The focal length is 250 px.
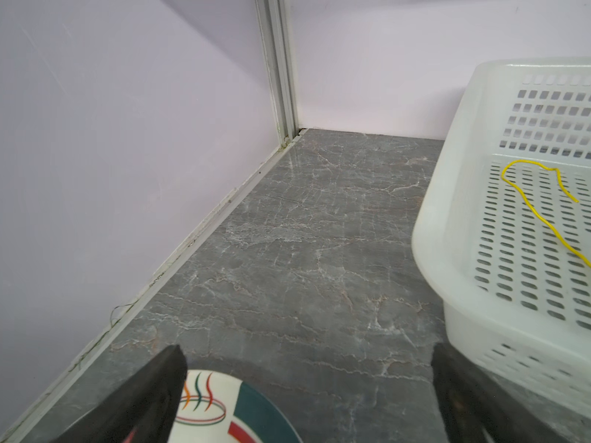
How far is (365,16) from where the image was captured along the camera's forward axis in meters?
0.367

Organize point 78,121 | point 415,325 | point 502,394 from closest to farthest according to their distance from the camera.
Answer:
point 502,394, point 415,325, point 78,121

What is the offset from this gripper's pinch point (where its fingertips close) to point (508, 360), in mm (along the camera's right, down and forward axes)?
(112, 20, 36)

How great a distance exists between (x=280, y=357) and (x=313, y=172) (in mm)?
247

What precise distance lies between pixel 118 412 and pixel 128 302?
11.28 inches

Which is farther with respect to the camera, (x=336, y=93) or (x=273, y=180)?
(x=336, y=93)

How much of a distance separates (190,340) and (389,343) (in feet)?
0.534

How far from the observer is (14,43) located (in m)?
0.184

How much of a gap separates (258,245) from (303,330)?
106 millimetres

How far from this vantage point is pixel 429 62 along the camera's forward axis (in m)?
0.363

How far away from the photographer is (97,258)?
0.267m

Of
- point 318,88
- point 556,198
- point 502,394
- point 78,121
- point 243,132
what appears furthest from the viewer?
point 318,88

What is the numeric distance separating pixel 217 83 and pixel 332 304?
12.71 inches

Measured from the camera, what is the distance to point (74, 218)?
24.1cm

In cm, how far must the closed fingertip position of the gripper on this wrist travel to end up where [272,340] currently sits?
11.8

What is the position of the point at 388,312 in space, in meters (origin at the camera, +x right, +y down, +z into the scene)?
(0.077, 0.070, 0.204)

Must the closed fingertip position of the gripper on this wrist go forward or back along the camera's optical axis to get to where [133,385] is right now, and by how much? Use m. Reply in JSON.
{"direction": "back", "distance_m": 0.020}

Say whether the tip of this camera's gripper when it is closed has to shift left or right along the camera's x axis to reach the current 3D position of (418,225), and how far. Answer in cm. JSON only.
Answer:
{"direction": "right", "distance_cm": 6.0}

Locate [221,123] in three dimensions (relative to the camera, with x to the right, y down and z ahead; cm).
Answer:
(-11.1, -13.9, 38.0)

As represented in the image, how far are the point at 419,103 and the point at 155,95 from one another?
15.00 inches

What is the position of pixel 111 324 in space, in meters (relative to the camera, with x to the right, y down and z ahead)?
(-0.207, 0.108, 0.289)

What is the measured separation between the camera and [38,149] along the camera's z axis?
0.681 feet

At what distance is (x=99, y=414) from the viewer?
2.58 inches

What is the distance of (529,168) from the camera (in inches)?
11.69

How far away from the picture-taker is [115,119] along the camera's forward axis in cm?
25.5

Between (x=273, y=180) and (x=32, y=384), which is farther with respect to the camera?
(x=273, y=180)
